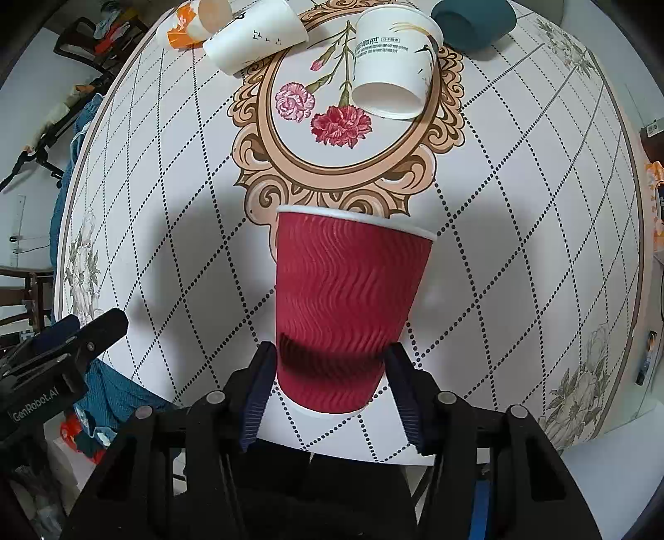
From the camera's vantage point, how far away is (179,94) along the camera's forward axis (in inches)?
7.93

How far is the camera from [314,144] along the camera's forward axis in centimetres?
18.4

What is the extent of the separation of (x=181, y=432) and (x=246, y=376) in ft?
0.110

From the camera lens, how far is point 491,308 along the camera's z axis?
0.170m

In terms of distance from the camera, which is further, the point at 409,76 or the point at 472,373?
the point at 472,373

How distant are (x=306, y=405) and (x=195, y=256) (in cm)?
15.9

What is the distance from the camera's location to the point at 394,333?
0.375ft

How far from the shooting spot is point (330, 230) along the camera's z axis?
9.3cm

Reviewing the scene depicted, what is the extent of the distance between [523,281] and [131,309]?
380 mm

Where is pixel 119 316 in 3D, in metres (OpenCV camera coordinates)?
(-0.133, 0.021, 0.120)

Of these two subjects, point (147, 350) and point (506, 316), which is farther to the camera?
point (147, 350)

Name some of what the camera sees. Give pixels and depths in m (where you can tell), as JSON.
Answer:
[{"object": "red ribbed paper cup", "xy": [344, 307], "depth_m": 0.102}, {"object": "orange-and-white cup", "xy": [194, 20]}, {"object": "white paper cup", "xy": [394, 70], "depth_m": 0.121}, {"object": "dark teal bowl", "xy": [473, 20]}]

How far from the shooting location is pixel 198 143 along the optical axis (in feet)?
0.653

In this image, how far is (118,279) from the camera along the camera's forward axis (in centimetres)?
22.0

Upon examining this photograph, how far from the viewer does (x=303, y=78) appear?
0.182 meters

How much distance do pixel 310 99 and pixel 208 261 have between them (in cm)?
16.7

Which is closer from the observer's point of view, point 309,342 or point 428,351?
point 309,342

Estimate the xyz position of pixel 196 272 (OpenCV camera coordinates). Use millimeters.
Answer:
(-118, -9, 203)
